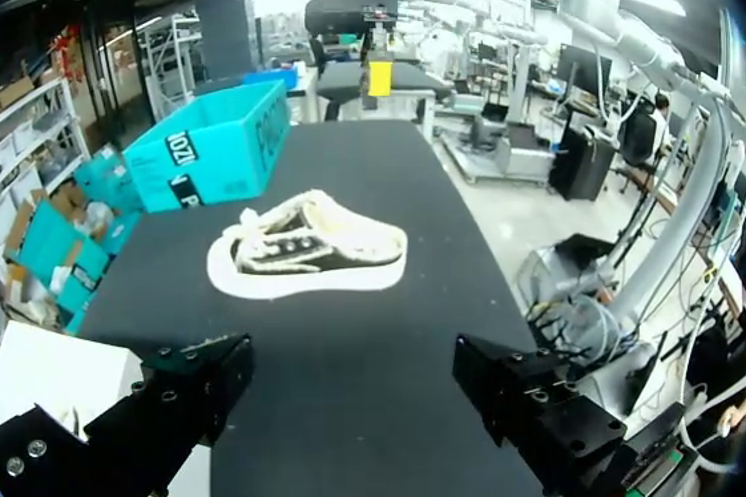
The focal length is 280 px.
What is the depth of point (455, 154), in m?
2.04
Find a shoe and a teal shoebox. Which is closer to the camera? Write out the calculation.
Shoe: pixel (310, 243), depth ≈ 29.5 cm
Teal shoebox: pixel (213, 153), depth ≈ 43.7 cm
Comparison: 29.5 < 43.7
Closer to the camera: shoe
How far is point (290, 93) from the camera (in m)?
1.34
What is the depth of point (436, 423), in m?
0.22
